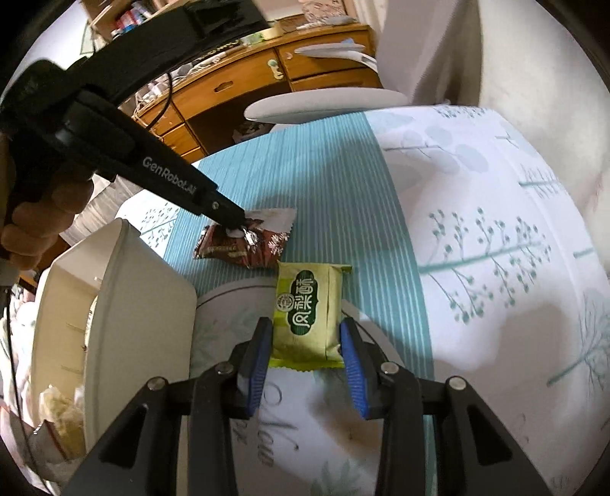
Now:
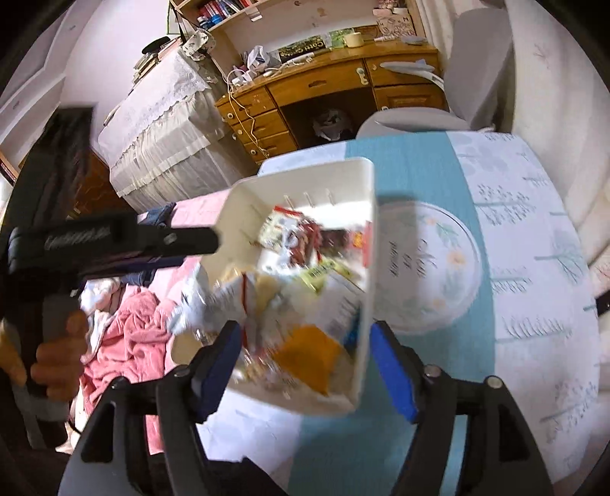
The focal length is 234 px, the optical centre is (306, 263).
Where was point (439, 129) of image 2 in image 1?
[352, 110]
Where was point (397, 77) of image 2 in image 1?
[319, 65]
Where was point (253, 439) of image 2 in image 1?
out of view
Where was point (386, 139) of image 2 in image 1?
[256, 143]
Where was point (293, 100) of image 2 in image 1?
[200, 110]
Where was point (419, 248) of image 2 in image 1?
[263, 402]
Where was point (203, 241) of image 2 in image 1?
moved
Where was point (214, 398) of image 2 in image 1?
on the gripper
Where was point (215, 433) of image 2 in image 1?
out of view
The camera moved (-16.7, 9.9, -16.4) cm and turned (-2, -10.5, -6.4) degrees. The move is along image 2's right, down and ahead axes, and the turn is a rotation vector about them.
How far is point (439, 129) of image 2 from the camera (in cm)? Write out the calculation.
Match in image 1: (352, 110)
Lens distortion: too large to triangulate
Depth ≈ 38.6 cm
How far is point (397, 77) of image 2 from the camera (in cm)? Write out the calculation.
Match in image 1: (319, 65)
Lens distortion: too large to triangulate
Depth ≈ 73.3 cm
